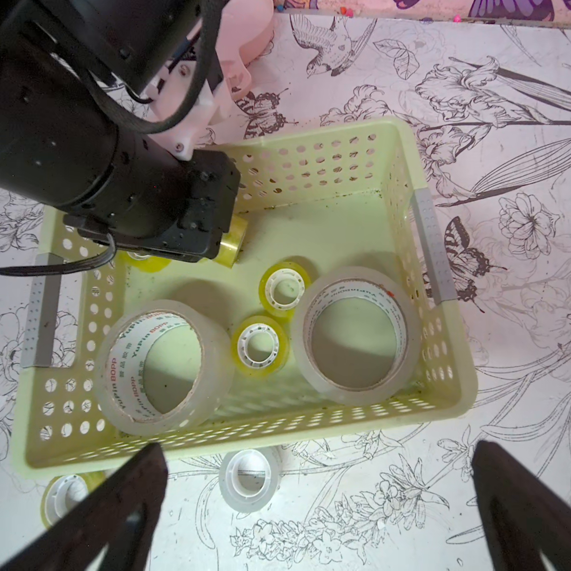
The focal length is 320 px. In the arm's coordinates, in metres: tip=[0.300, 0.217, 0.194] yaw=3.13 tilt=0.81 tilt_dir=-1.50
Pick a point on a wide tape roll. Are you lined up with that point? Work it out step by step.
Wide tape roll: pixel (164, 366)
Spot straight below the gripper: (336, 434)
Gap right in the image ≈ -0.158 m
Gap up in the image ≈ 0.045 m
Image right, in the arm's axes = (cos(yaw), sin(yaw)) = (cos(3.13), sin(3.13)) = (-1.000, 0.012)
Image up, in the arm's axes = (-sin(yaw), cos(yaw)) = (-0.012, -1.000)
Move = gap right × image right + gap up × image up = -0.158 × (-1.000, 0.012) + 0.045 × (-0.012, -1.000) = (0.157, -0.047) m
Goal = tip + move = (0.300, 0.217) + (0.157, -0.047) = (0.457, 0.170) m
Length of the move = √(0.157² + (-0.047)²) = 0.164 m
Lined up (within 0.02 m)? 0.164 ≥ 0.02, so no
